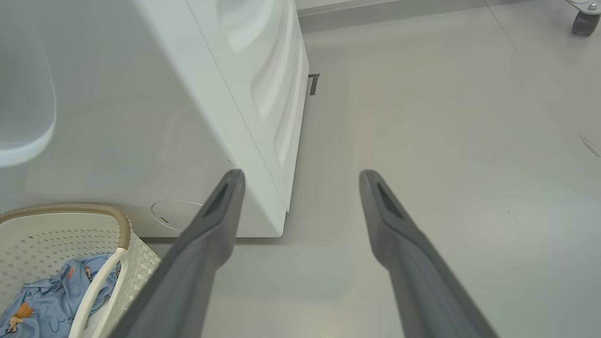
Query: distance from camera to the point at x=526, y=126, in mm? Format: JSON
Result: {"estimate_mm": 524}
Query: depth of the point at x=402, y=43
(in mm) Format: JSON
Result: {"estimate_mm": 810}
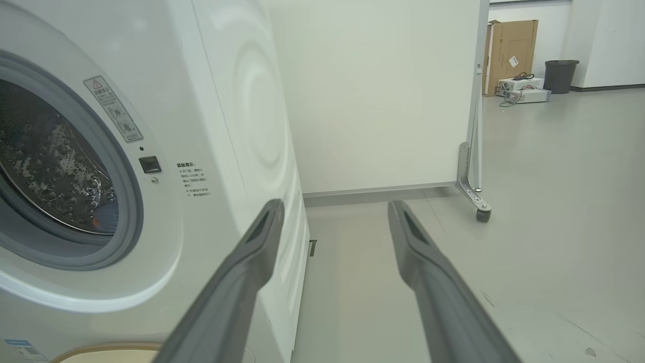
Query: distance from camera to the point at x=141, y=18, in mm? Format: JSON
Result: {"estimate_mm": 275}
Query: depth of the point at x=333, y=327
(in mm) Format: JSON
Result: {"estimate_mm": 629}
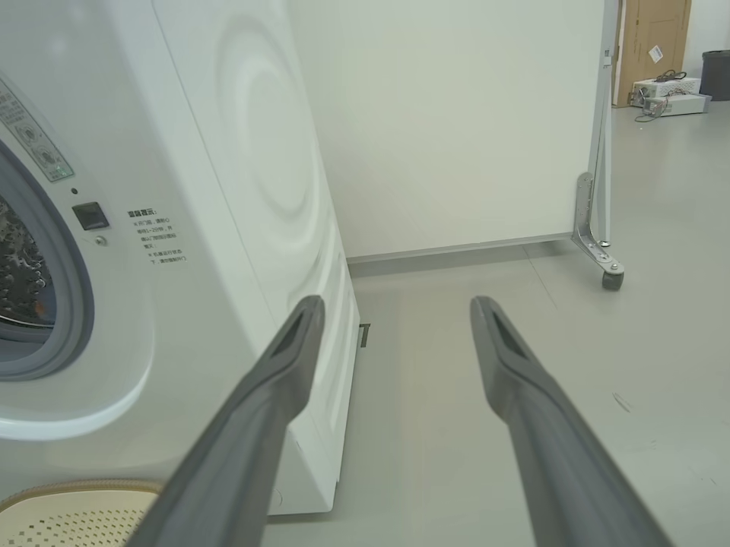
Query: distance from camera to the point at x=87, y=213, in mm? Format: JSON
Result: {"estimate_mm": 322}
Query: depth of the point at x=63, y=144
(in mm) Format: JSON
Result: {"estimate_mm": 287}
